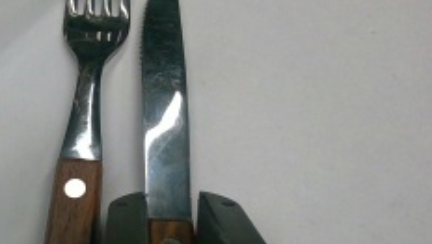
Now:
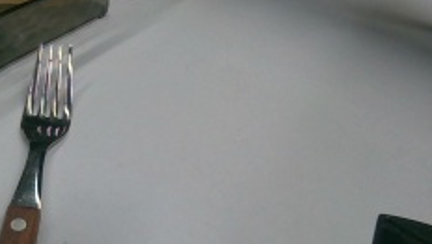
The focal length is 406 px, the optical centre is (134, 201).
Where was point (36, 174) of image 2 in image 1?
[90, 105]
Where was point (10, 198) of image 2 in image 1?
[59, 144]
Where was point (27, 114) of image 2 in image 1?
[69, 15]
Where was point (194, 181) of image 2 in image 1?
[308, 103]
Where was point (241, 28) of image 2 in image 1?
out of view
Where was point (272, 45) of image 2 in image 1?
out of view
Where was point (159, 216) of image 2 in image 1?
[262, 160]
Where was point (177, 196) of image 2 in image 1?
[285, 127]
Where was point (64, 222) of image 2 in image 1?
[133, 175]
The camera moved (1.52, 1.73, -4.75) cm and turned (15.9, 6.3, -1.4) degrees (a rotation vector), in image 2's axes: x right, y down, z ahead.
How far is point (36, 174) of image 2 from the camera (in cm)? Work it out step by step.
Match in image 1: (90, 105)
Lens distortion: small
With the camera's turn undone = (90, 105) rotated by (-15.9, -6.3, 1.4) degrees = (47, 217)
Shift in y = 217 - 174 = 43 px
Pixels from centre = 217 - 201 = 16 px
Depth = (focal length * move down - pixels from centre * move ahead) / shift = (406 * 1.73 - 16 * (-4.75)) / 43 = (702.38 - (-76)) / 43 = 778.38 / 43 = 18.1 cm
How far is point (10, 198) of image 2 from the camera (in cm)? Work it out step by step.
Match in image 1: (59, 144)
Lens distortion: small
With the camera's turn undone = (59, 144) rotated by (-15.9, -6.3, 1.4) degrees = (12, 255)
Shift in y = 255 - 198 = 57 px
Pixels from centre = 255 - 201 = 54 px
Depth = (focal length * move down - pixels from centre * move ahead) / shift = (406 * 1.73 - 54 * (-4.75)) / 57 = (702.38 - (-256.5)) / 57 = 958.88 / 57 = 16.8 cm
